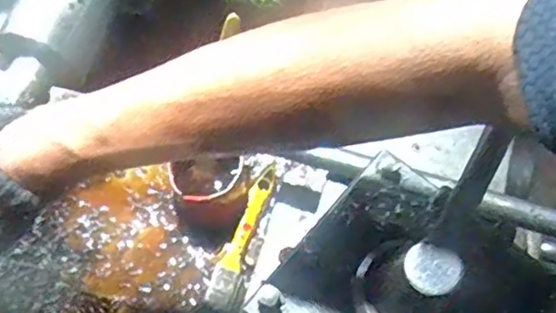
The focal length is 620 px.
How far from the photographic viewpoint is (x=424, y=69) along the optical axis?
244mm

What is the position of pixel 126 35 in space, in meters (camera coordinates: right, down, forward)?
(-0.135, -0.109, 0.554)

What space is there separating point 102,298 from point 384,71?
0.36m

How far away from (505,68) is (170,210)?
1.251ft

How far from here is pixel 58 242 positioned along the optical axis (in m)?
0.54

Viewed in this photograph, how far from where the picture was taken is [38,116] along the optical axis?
361 mm

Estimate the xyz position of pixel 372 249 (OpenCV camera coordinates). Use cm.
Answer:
(5.7, 5.6, 37.3)

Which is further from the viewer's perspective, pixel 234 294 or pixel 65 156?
pixel 234 294

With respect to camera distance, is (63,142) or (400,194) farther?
(400,194)

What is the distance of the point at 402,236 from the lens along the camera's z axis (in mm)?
372

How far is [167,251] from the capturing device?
53.5 cm

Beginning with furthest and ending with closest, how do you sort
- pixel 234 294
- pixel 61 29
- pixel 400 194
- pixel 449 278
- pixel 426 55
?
pixel 234 294 > pixel 61 29 > pixel 400 194 > pixel 449 278 > pixel 426 55

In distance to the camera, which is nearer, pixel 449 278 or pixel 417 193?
pixel 449 278

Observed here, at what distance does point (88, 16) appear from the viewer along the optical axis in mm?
475

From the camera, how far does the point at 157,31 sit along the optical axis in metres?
0.57

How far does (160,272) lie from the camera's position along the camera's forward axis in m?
0.53

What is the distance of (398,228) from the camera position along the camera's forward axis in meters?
0.38

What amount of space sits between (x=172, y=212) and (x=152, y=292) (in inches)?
2.92

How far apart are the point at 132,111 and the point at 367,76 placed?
124 mm

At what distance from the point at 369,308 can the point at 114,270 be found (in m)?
0.27

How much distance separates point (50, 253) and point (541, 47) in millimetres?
448

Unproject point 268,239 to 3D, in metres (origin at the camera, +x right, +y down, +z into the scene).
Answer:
(-0.008, 0.072, 0.531)

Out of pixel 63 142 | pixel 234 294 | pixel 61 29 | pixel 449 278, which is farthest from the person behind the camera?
pixel 234 294
